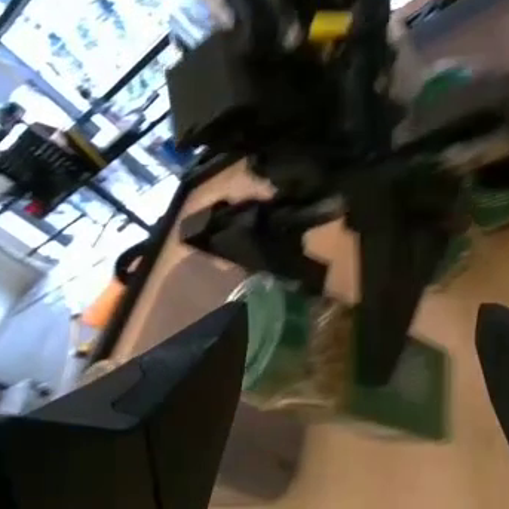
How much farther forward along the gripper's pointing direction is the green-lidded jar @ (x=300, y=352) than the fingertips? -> around 3.9 cm
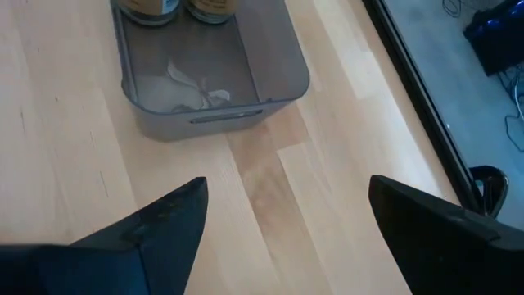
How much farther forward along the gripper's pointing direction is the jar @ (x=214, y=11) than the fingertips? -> around 20.4 cm
